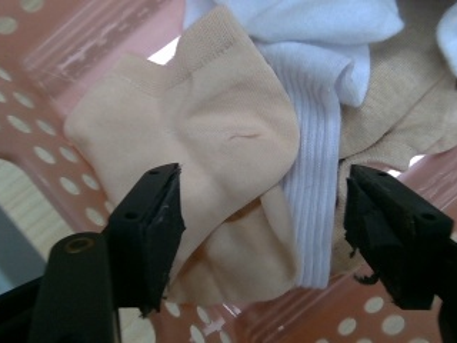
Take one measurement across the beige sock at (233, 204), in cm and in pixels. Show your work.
Physical span: about 12.0 cm
Edge pixels: (143, 60), (286, 289)
Span in the image = sqrt((286 - 143)^2 + (289 - 60)^2) = 270 px
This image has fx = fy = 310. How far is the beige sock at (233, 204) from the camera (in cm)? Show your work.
Depth = focal length * physical span / span in the image = 310 * 12.0 / 270 = 13.8 cm
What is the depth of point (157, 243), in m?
0.075
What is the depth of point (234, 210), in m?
0.129
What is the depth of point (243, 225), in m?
0.133
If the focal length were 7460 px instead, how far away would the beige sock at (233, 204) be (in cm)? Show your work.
Depth = focal length * physical span / span in the image = 7460 * 12.0 / 270 = 331.6 cm
